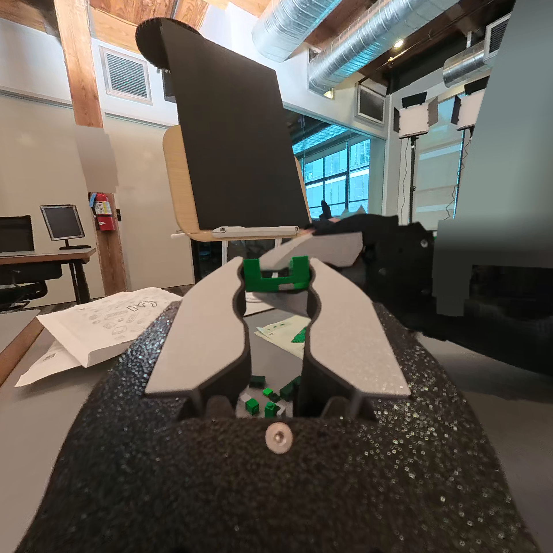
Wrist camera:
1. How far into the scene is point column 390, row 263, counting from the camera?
From where the picture was taken, point column 390, row 263 is about 0.19 m away.
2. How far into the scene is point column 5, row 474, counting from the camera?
From where the picture was taken, point column 5, row 474 is about 0.16 m away.
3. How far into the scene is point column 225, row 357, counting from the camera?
From where the picture was taken, point column 225, row 357 is about 0.07 m away.
